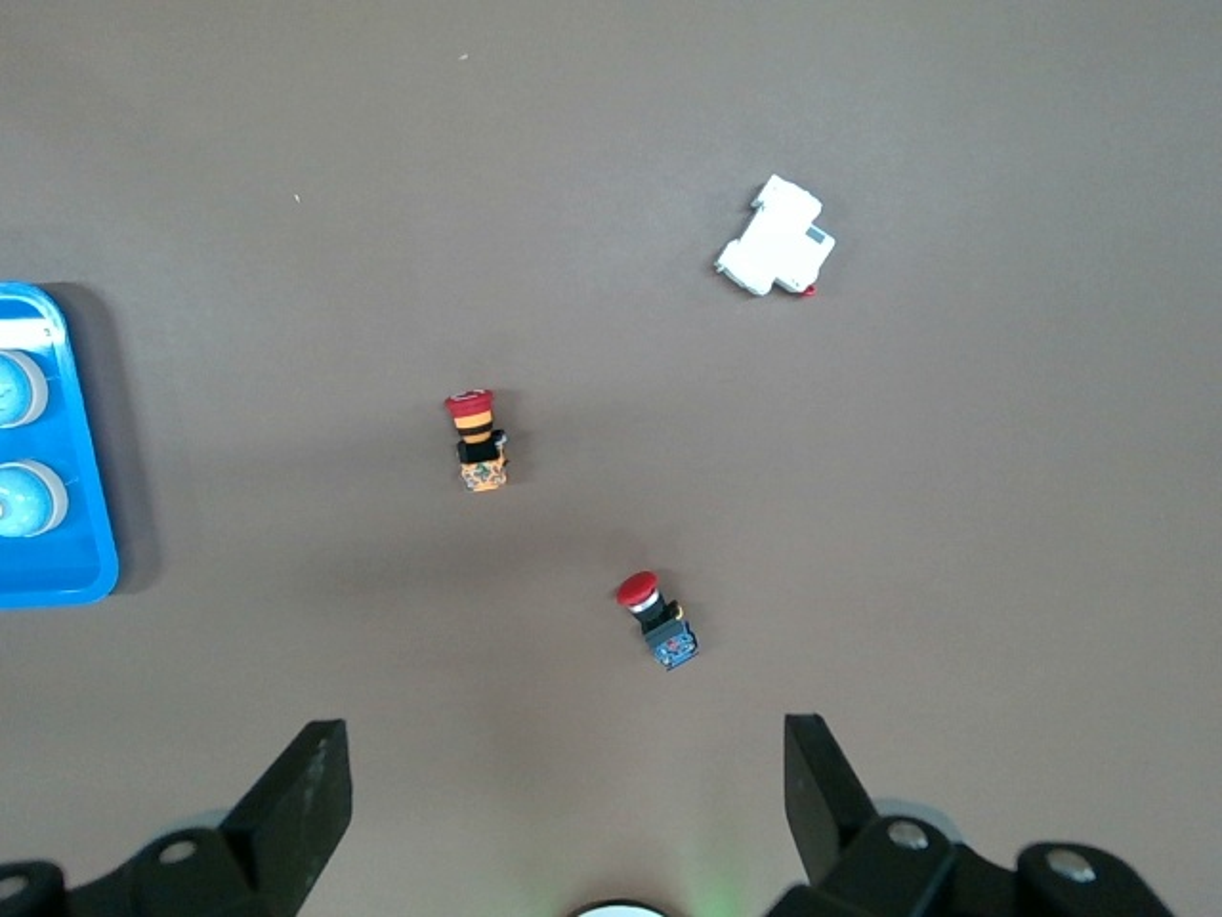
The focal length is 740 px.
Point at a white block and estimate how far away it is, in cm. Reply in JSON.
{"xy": [776, 237], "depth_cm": 53.7}
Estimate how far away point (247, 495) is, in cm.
62.1
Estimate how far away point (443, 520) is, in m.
0.622
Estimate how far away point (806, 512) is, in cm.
61.4
